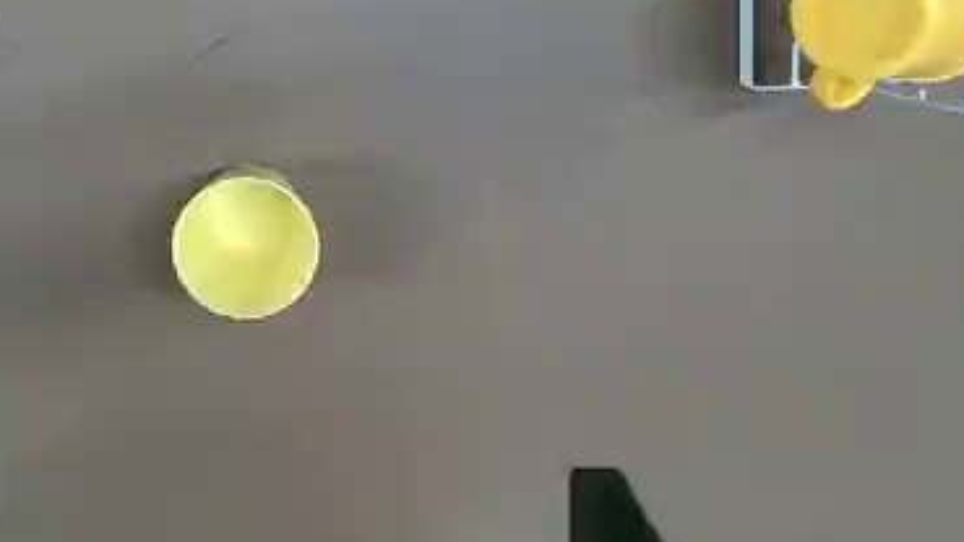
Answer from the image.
(1) Work out how far left or right the yellow cup at pixel [246, 248] is from the claw. Measure in inches.
Solution: 1.7 inches to the left
(2) Report the distance the yellow cup at pixel [246, 248] lies ahead of the fingertips along the gripper's heading. Measure in inches.
Solution: 15.7 inches
